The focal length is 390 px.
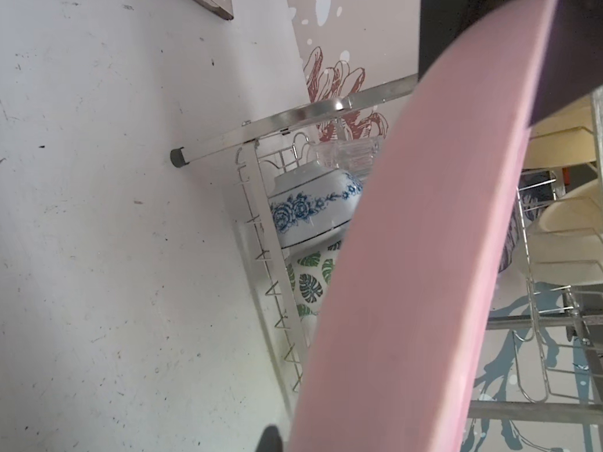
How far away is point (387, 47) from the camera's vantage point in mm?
644

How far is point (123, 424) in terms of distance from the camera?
0.922ft

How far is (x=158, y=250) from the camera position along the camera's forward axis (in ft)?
1.082

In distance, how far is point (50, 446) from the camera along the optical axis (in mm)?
237

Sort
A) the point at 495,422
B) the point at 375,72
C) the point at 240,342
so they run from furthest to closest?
1. the point at 495,422
2. the point at 375,72
3. the point at 240,342

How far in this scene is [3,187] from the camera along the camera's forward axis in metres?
0.233

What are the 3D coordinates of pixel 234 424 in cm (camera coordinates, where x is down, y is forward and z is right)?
(18.1, 38.6, -6.4)

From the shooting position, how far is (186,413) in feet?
1.095

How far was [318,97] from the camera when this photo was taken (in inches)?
27.74

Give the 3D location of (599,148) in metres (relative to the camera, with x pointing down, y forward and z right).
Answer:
(-0.044, 0.232, 0.181)

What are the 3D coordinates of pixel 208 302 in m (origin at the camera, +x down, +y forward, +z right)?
(0.068, 0.375, -0.088)

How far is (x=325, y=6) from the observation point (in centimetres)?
65.9

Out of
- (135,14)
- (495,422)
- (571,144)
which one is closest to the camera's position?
(571,144)

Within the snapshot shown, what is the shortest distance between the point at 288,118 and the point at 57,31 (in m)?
0.170

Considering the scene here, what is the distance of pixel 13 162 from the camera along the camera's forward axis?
0.787ft

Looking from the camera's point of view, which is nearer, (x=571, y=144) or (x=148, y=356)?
(x=571, y=144)

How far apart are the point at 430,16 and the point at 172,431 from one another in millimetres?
328

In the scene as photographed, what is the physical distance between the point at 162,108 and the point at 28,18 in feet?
0.376

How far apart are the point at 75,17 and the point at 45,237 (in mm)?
155

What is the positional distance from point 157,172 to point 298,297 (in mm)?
162

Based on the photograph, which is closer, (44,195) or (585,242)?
(44,195)

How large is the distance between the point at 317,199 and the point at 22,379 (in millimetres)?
228

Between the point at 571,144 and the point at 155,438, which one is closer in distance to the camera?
the point at 571,144
